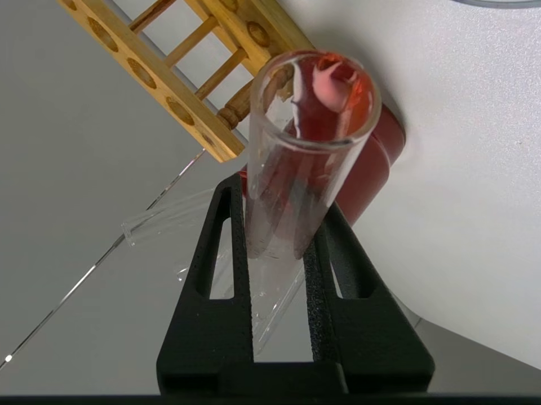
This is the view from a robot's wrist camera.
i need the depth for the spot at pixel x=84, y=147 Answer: ~0.374 m
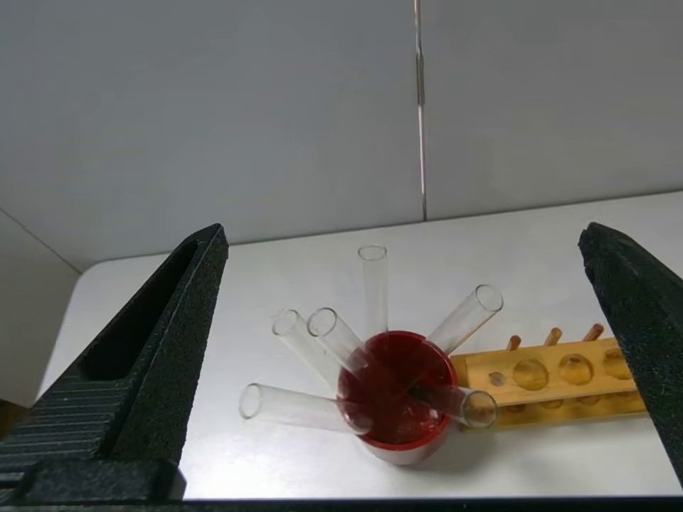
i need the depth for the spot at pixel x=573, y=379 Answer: ~0.297 m
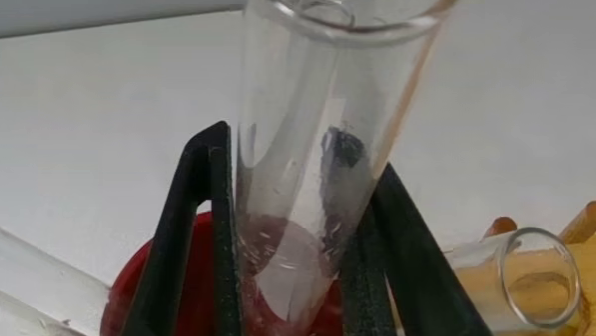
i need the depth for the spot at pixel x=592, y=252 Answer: ~0.200 m
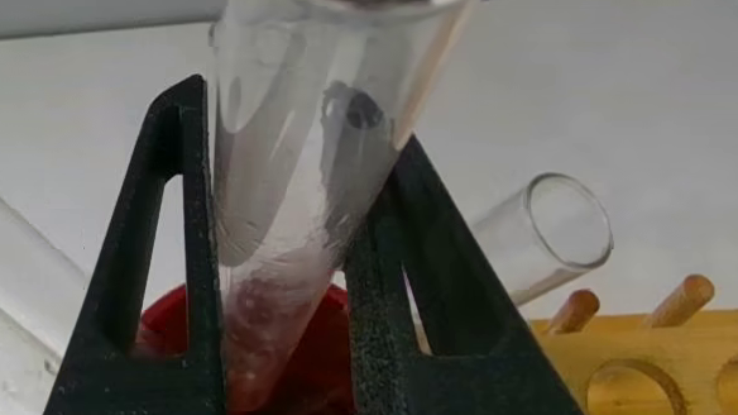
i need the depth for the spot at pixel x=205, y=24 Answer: ~0.372 m
